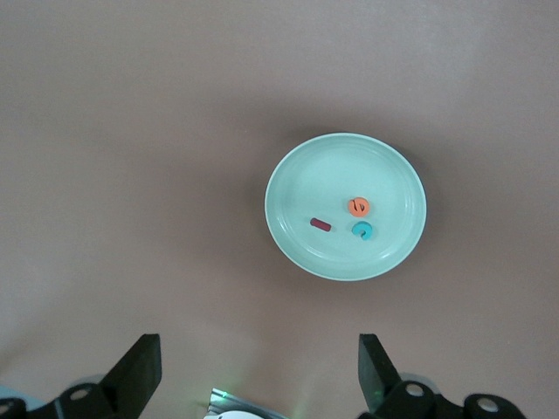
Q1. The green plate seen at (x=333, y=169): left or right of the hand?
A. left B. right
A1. B

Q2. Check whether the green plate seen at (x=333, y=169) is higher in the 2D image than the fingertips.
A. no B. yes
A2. B

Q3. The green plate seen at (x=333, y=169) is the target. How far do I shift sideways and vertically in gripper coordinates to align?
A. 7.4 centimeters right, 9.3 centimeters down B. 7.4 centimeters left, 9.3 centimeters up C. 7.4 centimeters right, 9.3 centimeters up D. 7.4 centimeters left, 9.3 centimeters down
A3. C

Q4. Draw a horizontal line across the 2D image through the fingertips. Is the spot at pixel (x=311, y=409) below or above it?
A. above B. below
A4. B

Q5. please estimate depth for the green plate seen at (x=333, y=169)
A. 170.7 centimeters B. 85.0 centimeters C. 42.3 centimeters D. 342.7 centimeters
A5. C

